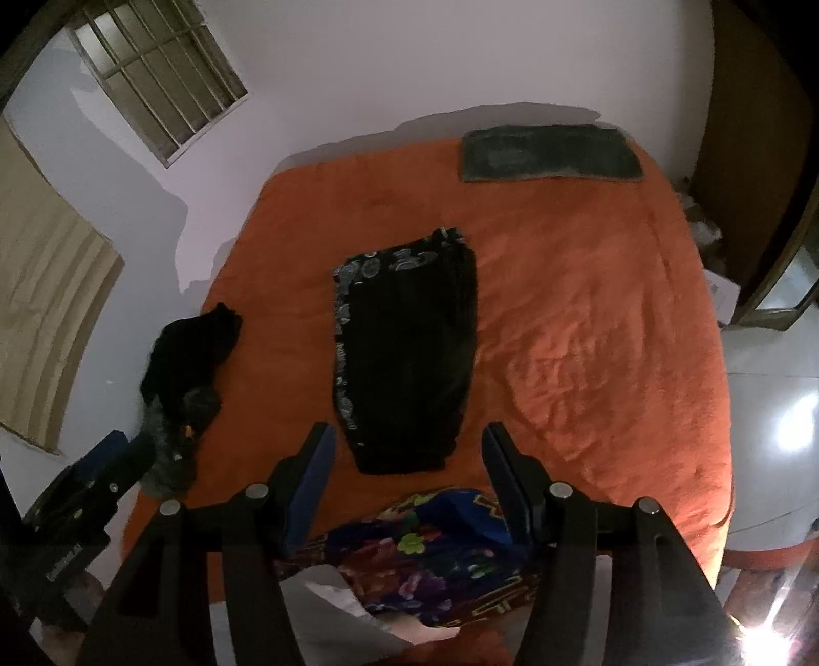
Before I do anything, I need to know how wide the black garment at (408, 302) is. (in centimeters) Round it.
28
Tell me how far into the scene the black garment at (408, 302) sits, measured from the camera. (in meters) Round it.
0.64
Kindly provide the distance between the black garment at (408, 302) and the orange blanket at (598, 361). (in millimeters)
397
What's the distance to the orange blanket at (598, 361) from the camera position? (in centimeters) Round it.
49
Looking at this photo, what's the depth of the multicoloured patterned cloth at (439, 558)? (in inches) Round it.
15
